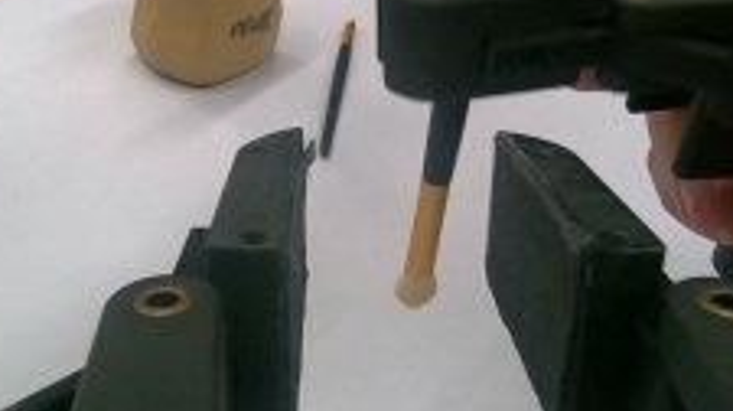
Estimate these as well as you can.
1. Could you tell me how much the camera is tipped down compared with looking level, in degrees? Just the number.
40
